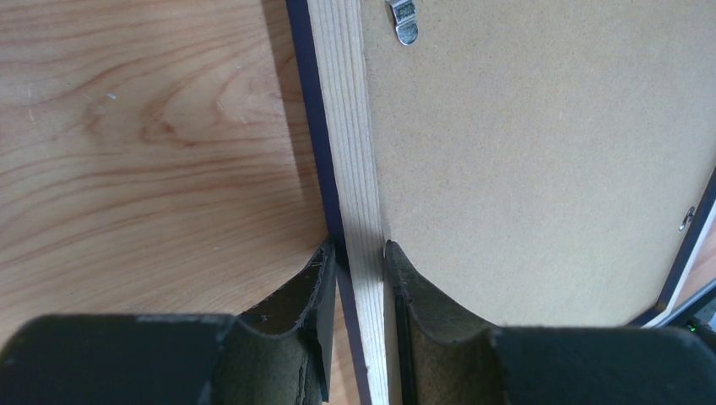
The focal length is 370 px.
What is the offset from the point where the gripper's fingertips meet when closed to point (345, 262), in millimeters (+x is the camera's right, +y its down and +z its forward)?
(-6, 5, -3)

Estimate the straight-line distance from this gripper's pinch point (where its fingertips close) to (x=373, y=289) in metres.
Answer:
0.022

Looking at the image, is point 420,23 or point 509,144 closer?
point 420,23

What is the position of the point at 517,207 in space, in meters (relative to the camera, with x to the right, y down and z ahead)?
(0.080, 0.001, 0.191)

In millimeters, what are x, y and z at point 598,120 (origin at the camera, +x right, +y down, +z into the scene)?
(124, -45, 191)

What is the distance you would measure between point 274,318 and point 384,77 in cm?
9.1

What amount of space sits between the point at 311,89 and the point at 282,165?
2.8cm

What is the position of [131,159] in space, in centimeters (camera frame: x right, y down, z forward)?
(-6.8, -1.3, 10.5)

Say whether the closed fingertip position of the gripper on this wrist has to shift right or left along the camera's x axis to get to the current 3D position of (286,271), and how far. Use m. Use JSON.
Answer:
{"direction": "left", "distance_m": 0.030}

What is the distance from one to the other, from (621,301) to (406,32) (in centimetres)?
32.4

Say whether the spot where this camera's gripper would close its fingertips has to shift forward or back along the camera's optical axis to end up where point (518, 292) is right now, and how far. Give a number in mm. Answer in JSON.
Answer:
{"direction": "forward", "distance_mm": 78}

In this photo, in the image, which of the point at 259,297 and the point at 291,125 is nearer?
the point at 291,125

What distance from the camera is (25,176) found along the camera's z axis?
95 millimetres

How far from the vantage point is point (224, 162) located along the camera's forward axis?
118 millimetres

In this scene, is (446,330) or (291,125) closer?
(446,330)

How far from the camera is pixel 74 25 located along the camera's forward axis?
88 millimetres

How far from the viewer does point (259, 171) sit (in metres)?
0.125

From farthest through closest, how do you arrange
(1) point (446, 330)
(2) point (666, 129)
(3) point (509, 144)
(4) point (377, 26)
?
(2) point (666, 129) > (3) point (509, 144) > (4) point (377, 26) > (1) point (446, 330)

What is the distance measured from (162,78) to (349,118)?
5.6cm

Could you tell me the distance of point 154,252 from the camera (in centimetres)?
11.9

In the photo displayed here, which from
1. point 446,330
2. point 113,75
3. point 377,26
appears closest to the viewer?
point 446,330

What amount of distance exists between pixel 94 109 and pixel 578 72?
191 millimetres

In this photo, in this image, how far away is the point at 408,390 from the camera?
3.22 inches

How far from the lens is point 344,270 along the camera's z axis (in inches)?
5.88

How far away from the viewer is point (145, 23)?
0.308 ft

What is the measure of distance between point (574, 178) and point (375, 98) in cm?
13.8

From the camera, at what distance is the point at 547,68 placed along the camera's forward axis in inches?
6.27
